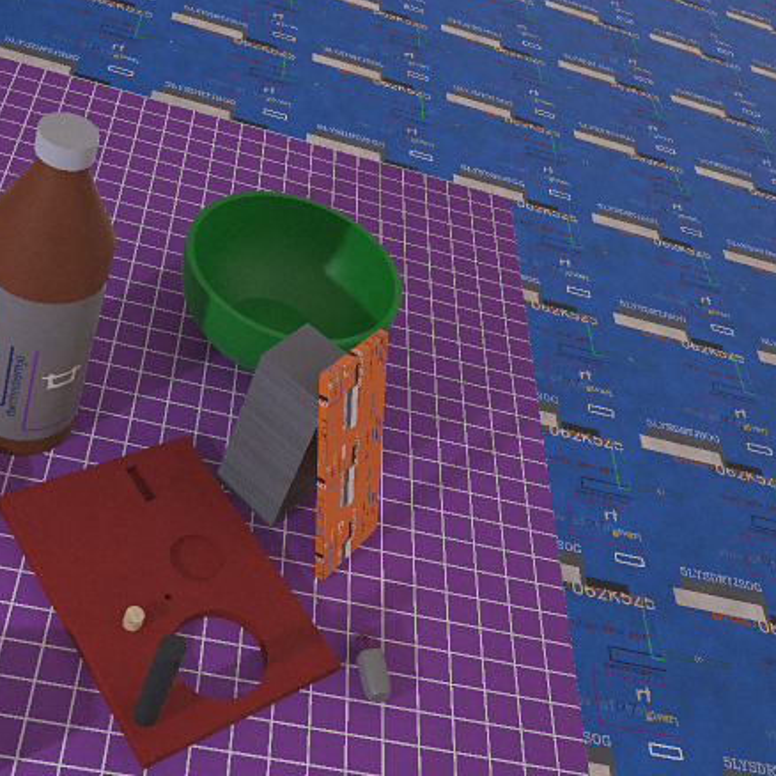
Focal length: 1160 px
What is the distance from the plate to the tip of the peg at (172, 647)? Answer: approx. 6.8 cm
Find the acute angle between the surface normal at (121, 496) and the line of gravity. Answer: approx. 0 degrees
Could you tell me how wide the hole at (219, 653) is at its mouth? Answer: approx. 5.5 cm
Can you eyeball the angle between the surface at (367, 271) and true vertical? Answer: approx. 10 degrees
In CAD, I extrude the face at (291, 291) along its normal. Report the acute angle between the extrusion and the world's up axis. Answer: approx. 38 degrees
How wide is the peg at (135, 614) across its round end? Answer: approx. 1.0 cm
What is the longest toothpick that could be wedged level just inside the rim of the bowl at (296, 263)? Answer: approx. 14.1 cm
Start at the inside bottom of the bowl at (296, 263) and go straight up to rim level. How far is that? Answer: approx. 6.7 cm
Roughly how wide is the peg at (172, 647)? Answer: approx. 1.4 cm
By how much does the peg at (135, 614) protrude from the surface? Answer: approx. 0.9 cm
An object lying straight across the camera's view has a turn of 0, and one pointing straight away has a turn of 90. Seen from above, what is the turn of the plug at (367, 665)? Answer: approx. 76 degrees
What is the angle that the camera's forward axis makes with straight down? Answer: approx. 47 degrees
